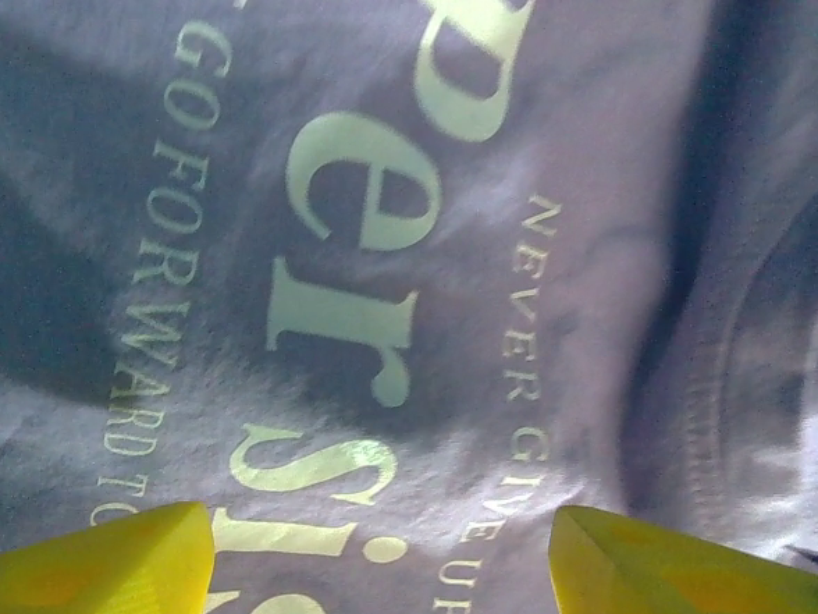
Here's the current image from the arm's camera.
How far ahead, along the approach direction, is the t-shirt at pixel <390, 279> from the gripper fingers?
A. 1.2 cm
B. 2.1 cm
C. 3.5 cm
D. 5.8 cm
C
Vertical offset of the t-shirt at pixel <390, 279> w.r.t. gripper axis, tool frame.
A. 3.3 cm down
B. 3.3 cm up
B
